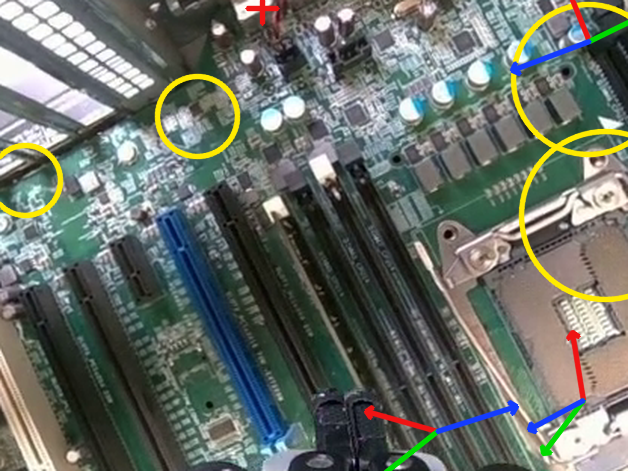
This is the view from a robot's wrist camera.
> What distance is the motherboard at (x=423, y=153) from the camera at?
0.214 metres
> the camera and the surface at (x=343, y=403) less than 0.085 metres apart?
no
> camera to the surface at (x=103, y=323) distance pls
0.214 metres
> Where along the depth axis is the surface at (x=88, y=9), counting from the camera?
0.157 metres
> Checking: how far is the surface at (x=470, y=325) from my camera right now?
0.208 metres
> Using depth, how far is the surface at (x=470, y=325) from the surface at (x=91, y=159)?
0.155 metres
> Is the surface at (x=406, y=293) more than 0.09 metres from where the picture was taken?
yes
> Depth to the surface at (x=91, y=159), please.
0.229 metres
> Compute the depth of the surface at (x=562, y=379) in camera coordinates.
0.203 metres
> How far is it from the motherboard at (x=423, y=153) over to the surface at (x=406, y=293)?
0.050 metres
